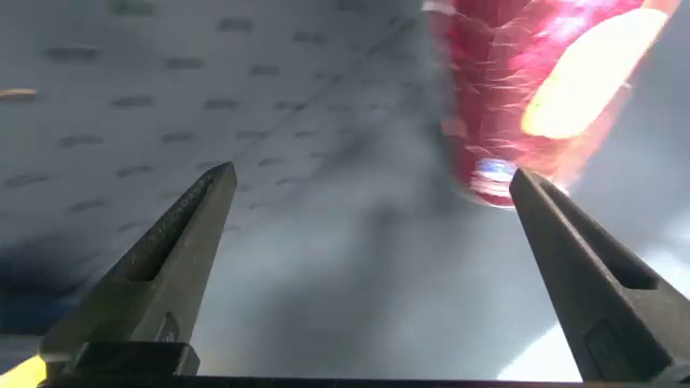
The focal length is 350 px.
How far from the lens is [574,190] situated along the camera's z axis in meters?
0.195

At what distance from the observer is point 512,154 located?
5.92 inches
